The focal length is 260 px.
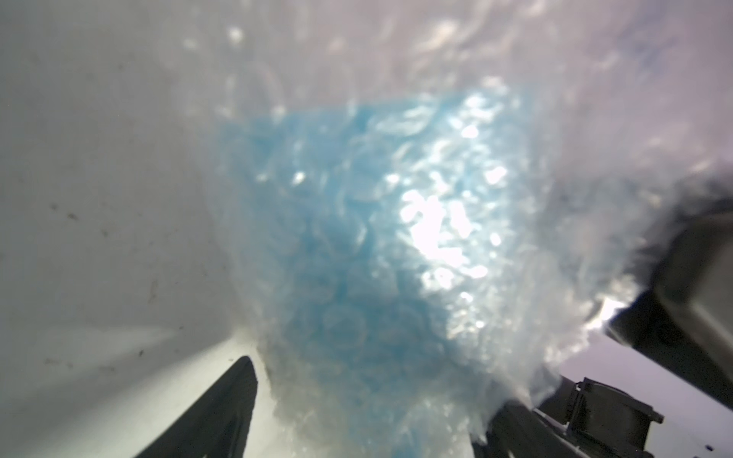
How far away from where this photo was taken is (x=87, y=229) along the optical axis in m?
0.070

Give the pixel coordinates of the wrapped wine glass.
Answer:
(337,238)

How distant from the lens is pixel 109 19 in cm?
6.5

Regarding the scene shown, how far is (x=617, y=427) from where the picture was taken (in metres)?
0.333

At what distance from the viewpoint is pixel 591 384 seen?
1.245 feet

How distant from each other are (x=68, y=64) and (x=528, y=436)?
14.3cm

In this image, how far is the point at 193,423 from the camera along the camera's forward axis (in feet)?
0.200

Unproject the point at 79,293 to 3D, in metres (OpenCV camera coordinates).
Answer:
(-0.080, 0.018, 0.073)

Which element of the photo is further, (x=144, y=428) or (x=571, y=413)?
(x=571, y=413)

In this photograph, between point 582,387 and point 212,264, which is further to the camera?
point 582,387

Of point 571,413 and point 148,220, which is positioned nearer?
point 148,220

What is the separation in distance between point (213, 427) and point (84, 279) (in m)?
0.053

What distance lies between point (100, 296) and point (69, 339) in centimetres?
1.3

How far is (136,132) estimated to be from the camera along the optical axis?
72 mm

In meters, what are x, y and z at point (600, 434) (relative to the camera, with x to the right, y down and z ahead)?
(0.315, 0.258, 0.338)

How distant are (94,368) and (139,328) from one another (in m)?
0.014

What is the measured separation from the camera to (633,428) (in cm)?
32.4

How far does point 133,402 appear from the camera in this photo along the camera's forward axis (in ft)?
0.286
